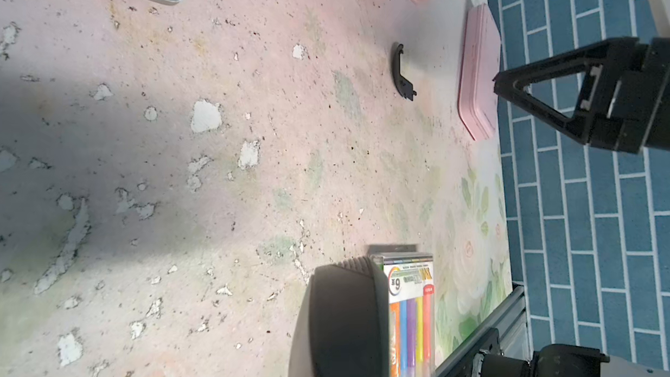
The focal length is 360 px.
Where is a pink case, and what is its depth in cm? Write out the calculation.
Pixel: (481, 56)
Endpoints: (476, 140), (482, 4)
Size in the image = √((482 − 476)² + (140 − 4)²) = 136 px
Physical size ≈ 19.9 cm
Depth = focal length × physical size ÷ size in the image = 360 × 19.9 ÷ 136 = 52.7 cm
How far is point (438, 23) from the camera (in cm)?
49.2
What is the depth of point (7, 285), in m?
0.141
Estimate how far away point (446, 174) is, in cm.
48.3
